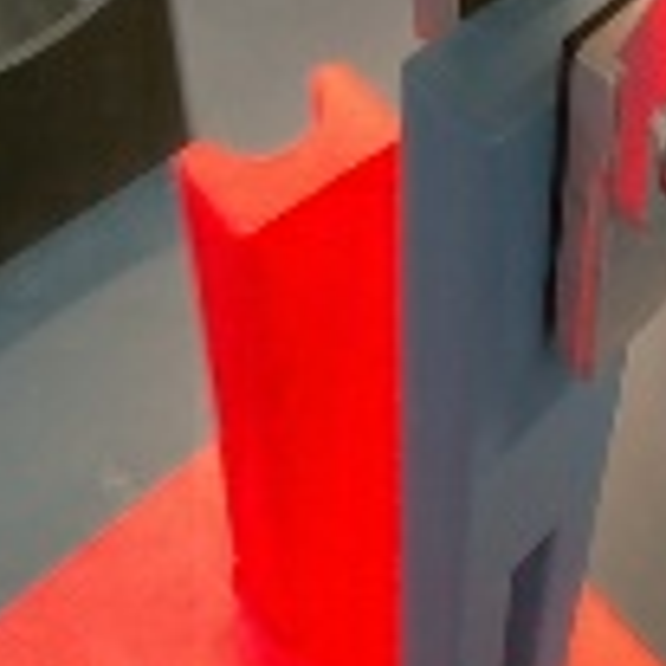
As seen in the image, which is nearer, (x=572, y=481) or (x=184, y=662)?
(x=572, y=481)

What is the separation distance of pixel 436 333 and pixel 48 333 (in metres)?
0.272

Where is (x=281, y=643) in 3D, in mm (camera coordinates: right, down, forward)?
(-12, 58, 251)

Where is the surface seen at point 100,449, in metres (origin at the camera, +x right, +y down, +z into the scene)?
(-0.077, 0.030, 0.357)

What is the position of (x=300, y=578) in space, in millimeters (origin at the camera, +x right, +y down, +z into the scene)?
(-7, 43, 238)

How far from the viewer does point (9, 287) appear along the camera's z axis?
0.403 meters

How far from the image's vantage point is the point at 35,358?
0.383m

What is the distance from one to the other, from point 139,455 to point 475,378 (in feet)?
0.756

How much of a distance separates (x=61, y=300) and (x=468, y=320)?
28.7 cm

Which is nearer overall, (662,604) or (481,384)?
(481,384)

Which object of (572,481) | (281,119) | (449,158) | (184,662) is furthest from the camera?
(281,119)

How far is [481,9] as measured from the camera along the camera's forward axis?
0.440ft

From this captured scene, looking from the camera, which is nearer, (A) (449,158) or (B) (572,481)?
(A) (449,158)

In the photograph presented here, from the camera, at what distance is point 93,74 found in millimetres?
402

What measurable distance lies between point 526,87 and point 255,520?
0.127 m

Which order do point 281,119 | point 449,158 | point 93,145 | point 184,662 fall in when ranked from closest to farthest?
point 449,158 < point 184,662 < point 93,145 < point 281,119

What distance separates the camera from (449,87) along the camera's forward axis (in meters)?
0.125

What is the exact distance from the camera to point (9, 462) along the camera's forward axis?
1.169 ft

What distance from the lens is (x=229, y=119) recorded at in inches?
17.93

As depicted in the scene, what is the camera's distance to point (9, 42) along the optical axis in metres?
0.470

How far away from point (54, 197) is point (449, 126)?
31.4cm

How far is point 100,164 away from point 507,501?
29.1 centimetres

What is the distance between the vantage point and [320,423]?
0.218 metres
